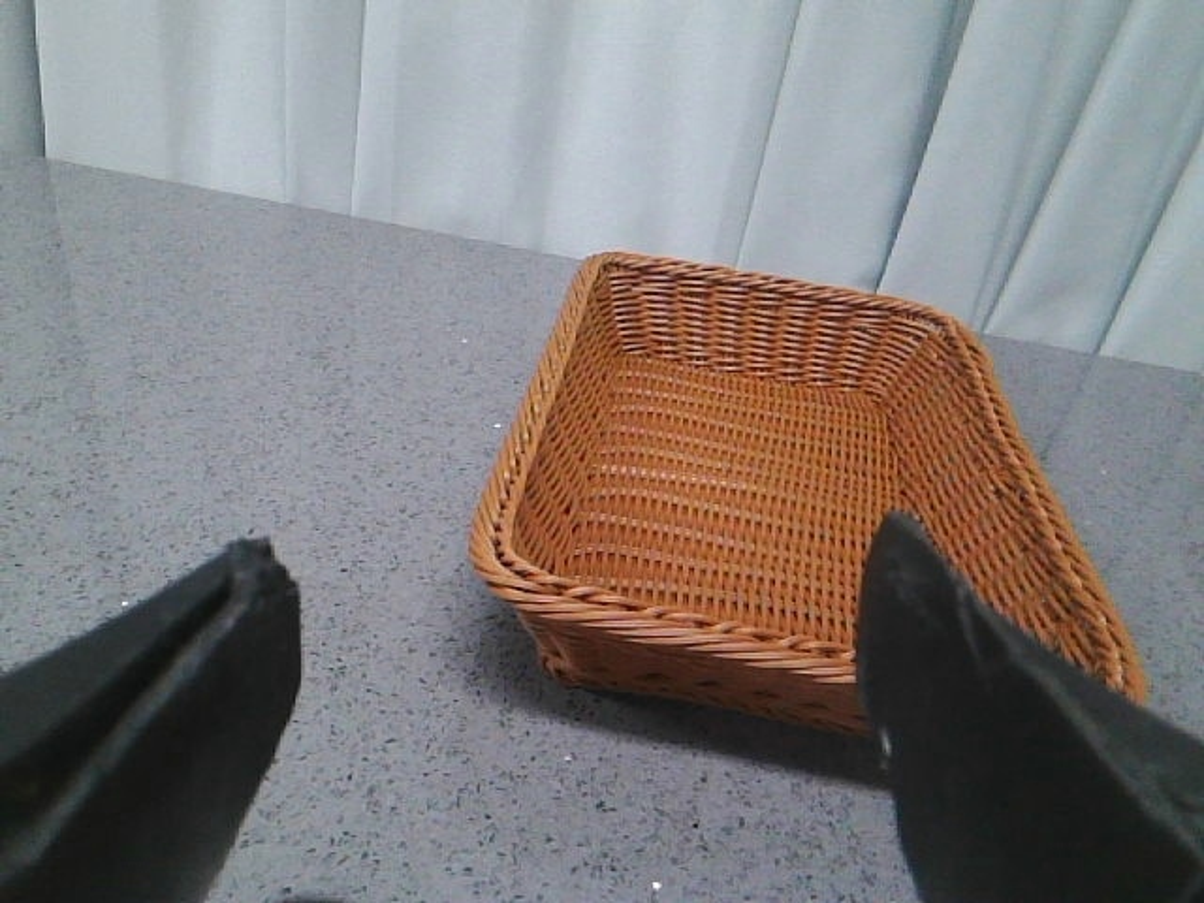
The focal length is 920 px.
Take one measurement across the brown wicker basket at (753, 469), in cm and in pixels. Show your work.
Actual size ≈ 24.6 cm
Edges: (503, 449), (1086, 552)
Size in the image = √((1086 − 503)² + (552 − 449)²) = 592 px
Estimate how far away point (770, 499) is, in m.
0.479
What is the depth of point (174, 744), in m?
0.078
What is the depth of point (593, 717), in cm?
35.3
